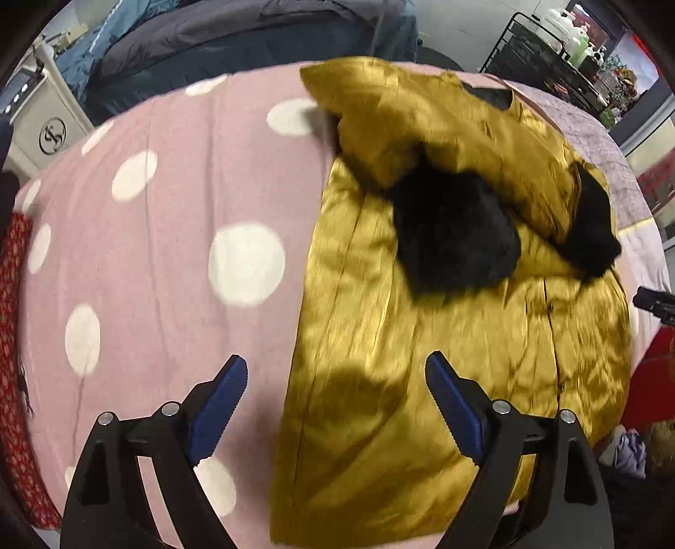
> How far into the scene is the spot at pixel x=361, y=289, counting from the camera, in centimetres? Leave out the unit.
19.8
> Is the distance from the camera to the pink blanket located at x=169, y=211 greater than the distance to the spot at pixel x=298, y=493? (Y/N)
Y.
> Checking: how far is the spot at pixel x=179, y=275 from my camera right now, in centimetres? Leave out the unit.
20.6
